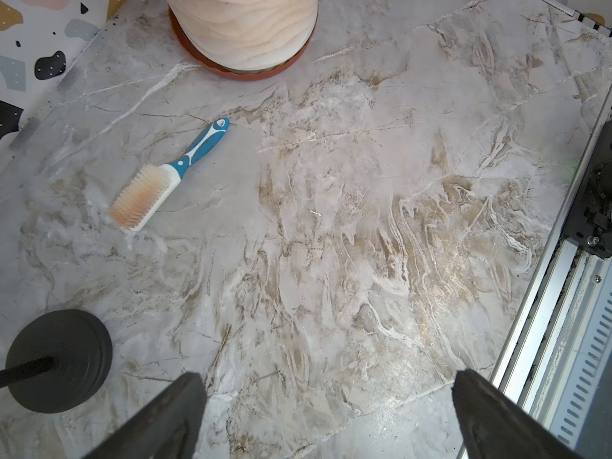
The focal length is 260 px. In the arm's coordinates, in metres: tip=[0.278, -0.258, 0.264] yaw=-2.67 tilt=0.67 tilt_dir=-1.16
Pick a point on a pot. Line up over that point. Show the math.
Pot: pixel (246, 31)
Spot straight below the gripper: (322, 318)
Offset right in the picture ~ -0.095 m
Offset up in the picture ~ 0.329 m
Picture right, in the arm's axes = (cos(yaw), sin(yaw)) = (cos(-2.67), sin(-2.67)) = (-0.891, -0.454)
Picture up, in the arm's axes = (-sin(yaw), cos(yaw)) = (0.454, -0.891)
Move = offset right * picture right + offset up * picture up = -0.095 * (-0.891, -0.454) + 0.329 * (0.454, -0.891) = (0.234, -0.250) m
Target = tip + move = (0.278, -0.258) + (0.234, -0.250) = (0.512, -0.508) m
Distance to move = sqrt(0.234**2 + (-0.250)**2) = 0.342 m
Lined up to begin with (within 0.02 m)? 0.342 >= 0.02, so no
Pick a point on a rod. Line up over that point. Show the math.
Rod: pixel (29, 370)
Spot straight below the gripper: (322, 318)
Offset right in the picture ~ -0.320 m
Offset up in the picture ~ -0.044 m
Picture right, in the arm's axes = (cos(yaw), sin(yaw)) = (cos(-2.67), sin(-2.67)) = (-0.891, -0.454)
Picture up, in the arm's axes = (-sin(yaw), cos(yaw)) = (0.454, -0.891)
Move = offset right * picture right + offset up * picture up = -0.320 * (-0.891, -0.454) + (-0.044) * (0.454, -0.891) = (0.265, 0.184) m
Target = tip + move = (0.278, -0.258) + (0.265, 0.184) = (0.543, -0.074) m
Distance to move = sqrt(0.265**2 + 0.184**2) = 0.323 m
Lined up to begin with (within 0.02 m)? 0.323 >= 0.02, so no
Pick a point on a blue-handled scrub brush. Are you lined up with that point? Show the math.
Blue-handled scrub brush: pixel (158, 186)
Spot straight below the gripper: (322, 318)
Offset right in the picture ~ -0.209 m
Offset up in the picture ~ 0.157 m
Picture right, in the arm's axes = (cos(yaw), sin(yaw)) = (cos(-2.67), sin(-2.67)) = (-0.891, -0.454)
Picture up, in the arm's axes = (-sin(yaw), cos(yaw)) = (0.454, -0.891)
Move = offset right * picture right + offset up * picture up = -0.209 * (-0.891, -0.454) + 0.157 * (0.454, -0.891) = (0.257, -0.045) m
Target = tip + move = (0.278, -0.258) + (0.257, -0.045) = (0.535, -0.303) m
Distance to move = sqrt(0.257**2 + (-0.045)**2) = 0.261 m
Lined up (within 0.02 m)? 0.261 >= 0.02, so no
